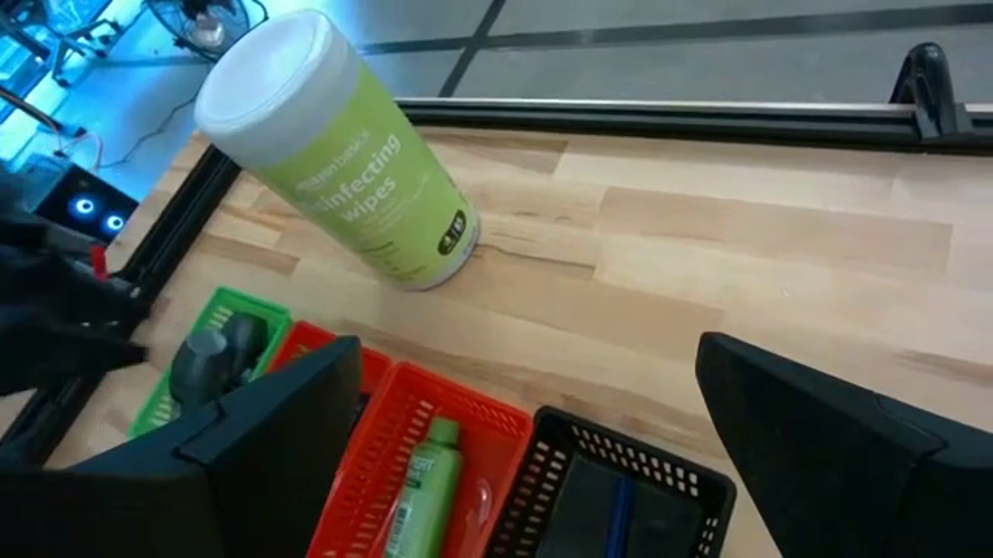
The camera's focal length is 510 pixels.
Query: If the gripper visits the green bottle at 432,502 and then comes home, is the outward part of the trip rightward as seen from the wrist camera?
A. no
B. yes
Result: A. no
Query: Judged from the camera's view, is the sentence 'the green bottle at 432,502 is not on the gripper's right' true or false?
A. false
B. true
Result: B. true
